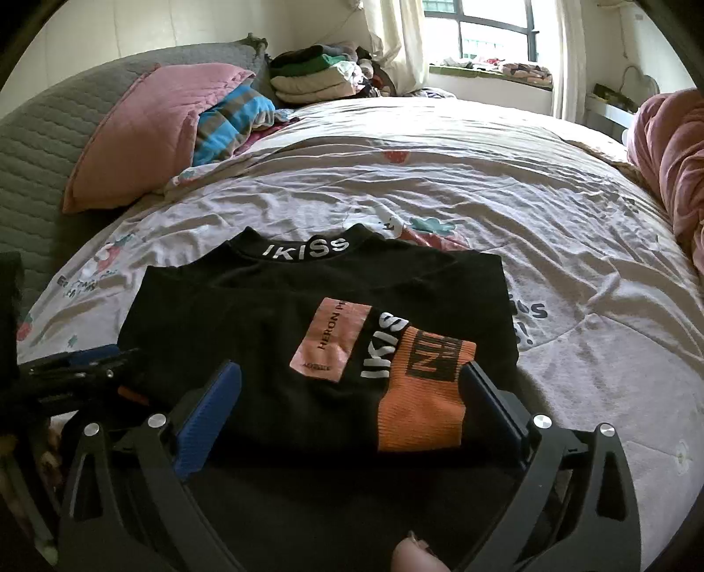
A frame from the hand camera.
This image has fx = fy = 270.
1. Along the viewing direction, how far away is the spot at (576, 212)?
About 28.6 cm from the camera.
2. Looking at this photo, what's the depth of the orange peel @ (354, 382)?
I'd need a view that shows the orange peel, and this one doesn't.
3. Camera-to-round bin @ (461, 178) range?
The camera can't see the round bin from here.
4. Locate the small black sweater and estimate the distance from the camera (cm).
(272, 308), 22.2 cm
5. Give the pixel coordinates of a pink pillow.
(145, 131)
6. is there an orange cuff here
yes
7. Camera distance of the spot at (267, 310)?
Estimated at 22.1 cm.
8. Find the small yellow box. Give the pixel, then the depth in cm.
I don't see a small yellow box.
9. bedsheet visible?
yes
